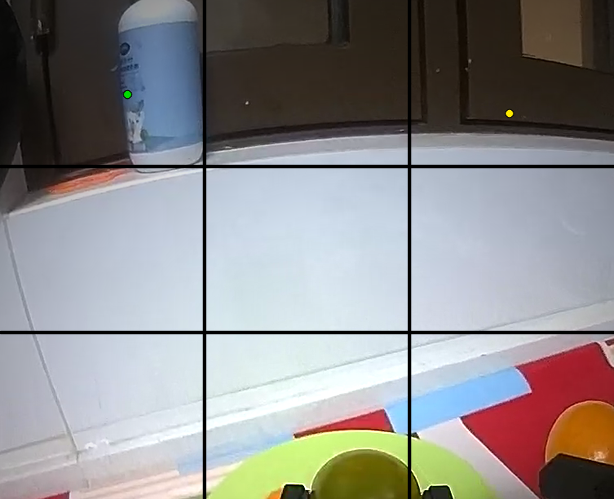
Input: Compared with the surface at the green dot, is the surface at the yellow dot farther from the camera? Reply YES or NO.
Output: YES
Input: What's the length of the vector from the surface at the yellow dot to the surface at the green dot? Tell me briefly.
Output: 37.7 centimeters or so.
